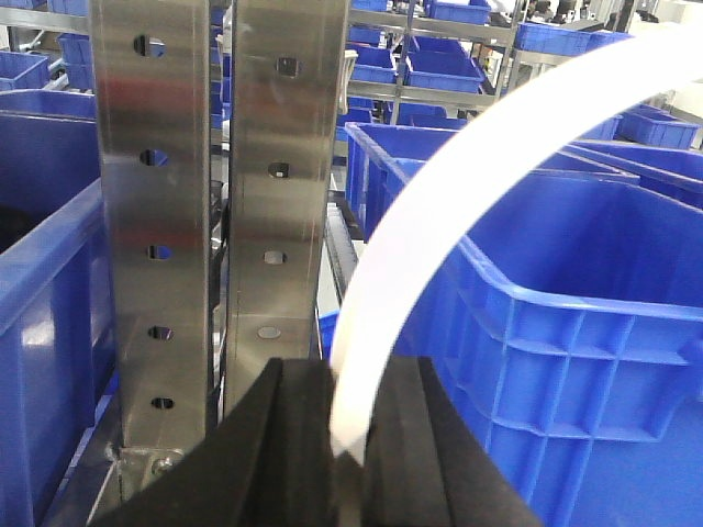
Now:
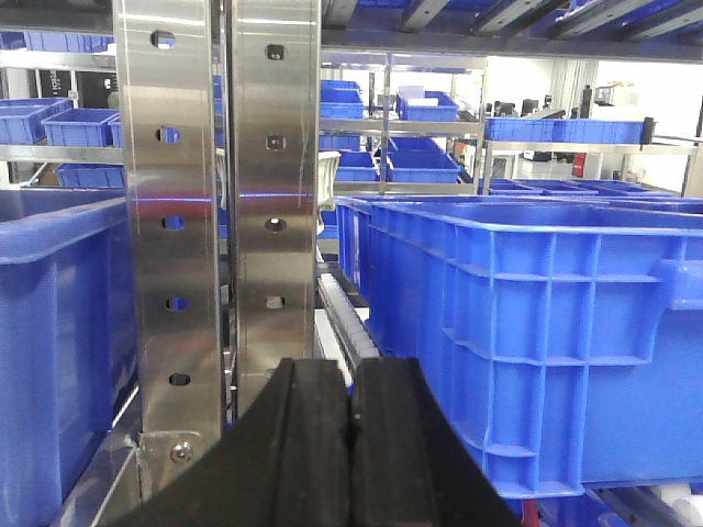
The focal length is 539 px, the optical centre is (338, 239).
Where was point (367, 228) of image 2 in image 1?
[378, 181]
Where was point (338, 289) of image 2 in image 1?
[342, 224]
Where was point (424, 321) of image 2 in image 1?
[425, 331]
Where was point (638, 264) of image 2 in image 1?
[670, 341]
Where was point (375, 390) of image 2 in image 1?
on the gripper
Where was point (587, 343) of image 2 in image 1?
[596, 419]
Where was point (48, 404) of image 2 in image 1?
[17, 458]
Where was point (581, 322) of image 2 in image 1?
[594, 396]
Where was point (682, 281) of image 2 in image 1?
out of view
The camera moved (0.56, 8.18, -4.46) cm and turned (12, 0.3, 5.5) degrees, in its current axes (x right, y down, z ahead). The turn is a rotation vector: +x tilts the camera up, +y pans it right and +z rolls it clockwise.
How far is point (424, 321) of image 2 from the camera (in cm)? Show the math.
In image 1: (425, 331)
Lens distortion: small
With the camera's turn undone = (425, 331) rotated by (-12, -0.3, -5.5) degrees = (442, 444)
Shift in y = 444 − 321 = 123 px
Pixels from centre = 444 − 239 = 205 px
Depth = (focal length × move down − pixels from centre × move ahead) / shift = (539 × 8.18 − 205 × (-4.46)) / 123 = (4409.02 − (-914.3)) / 123 = 5323.32 / 123 = 43.3 cm
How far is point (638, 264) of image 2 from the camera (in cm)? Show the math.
In image 1: (670, 341)
Lens distortion: small
With the camera's turn undone = (670, 341) rotated by (-12, -0.3, -5.5) degrees = (700, 429)
Shift in y = 429 − 264 = 165 px
Pixels from centre = 429 − 239 = 190 px
Depth = (focal length × move down − pixels from centre × move ahead) / shift = (539 × 8.18 − 190 × (-4.46)) / 165 = (4409.02 − (-847.4)) / 165 = 5256.42 / 165 = 31.9 cm
